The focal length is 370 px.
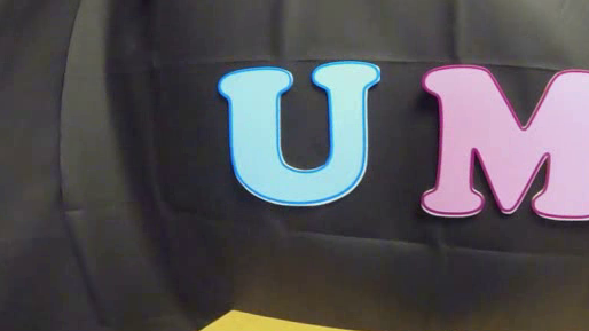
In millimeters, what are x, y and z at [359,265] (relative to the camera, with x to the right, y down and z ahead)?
(120, 217, 670)

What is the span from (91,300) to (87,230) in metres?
0.191

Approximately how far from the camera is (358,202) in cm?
65.1

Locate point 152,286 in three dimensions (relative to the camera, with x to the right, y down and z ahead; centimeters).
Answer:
(-38.8, 35.1, 87.4)

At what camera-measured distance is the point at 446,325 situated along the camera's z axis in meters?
0.622

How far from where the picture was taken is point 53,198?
728 millimetres

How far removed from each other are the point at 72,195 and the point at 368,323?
75.6cm

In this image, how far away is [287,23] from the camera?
658 millimetres

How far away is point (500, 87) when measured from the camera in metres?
0.521

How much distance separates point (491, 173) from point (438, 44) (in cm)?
26.6

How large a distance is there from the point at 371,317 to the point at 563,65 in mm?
662

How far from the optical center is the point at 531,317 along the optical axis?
1.789 feet

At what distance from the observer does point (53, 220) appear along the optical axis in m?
0.716

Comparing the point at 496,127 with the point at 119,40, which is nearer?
the point at 496,127

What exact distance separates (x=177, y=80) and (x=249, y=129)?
23.3cm

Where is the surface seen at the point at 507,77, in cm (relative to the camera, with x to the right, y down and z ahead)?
(34.2, -17.3, 51.5)

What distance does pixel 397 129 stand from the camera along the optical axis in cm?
60.4

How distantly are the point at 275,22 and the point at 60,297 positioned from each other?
32.40 inches

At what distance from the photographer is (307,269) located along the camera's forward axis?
2.347ft

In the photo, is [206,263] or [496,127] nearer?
[496,127]

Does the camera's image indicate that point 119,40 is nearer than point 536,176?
No
